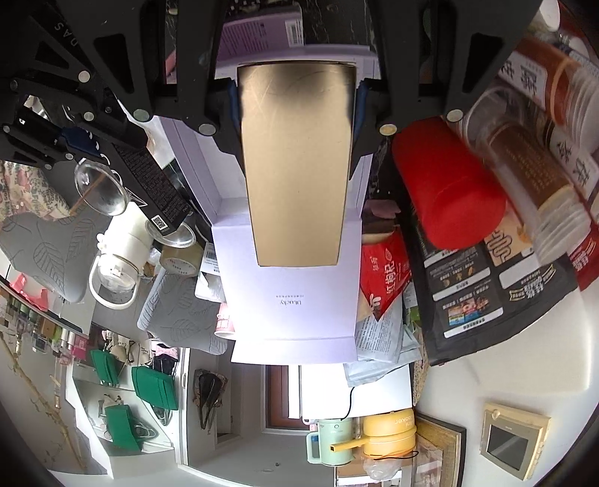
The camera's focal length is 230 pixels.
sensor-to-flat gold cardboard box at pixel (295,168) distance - 9.1 cm
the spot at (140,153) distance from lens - 11.7 cm
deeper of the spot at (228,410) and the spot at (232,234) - the spot at (228,410)
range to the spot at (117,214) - 22.2 cm
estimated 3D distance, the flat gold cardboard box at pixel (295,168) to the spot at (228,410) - 320.4 cm
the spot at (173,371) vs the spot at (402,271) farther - the spot at (173,371)
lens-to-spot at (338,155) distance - 8.9 cm
